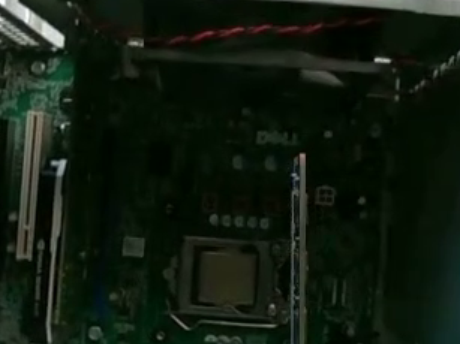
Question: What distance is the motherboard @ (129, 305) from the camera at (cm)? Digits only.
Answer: 35.3

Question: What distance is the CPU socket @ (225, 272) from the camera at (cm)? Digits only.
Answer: 34.8

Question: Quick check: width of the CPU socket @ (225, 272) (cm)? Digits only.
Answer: 5.4

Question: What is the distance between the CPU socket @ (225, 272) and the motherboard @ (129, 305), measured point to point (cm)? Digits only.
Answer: 6.1

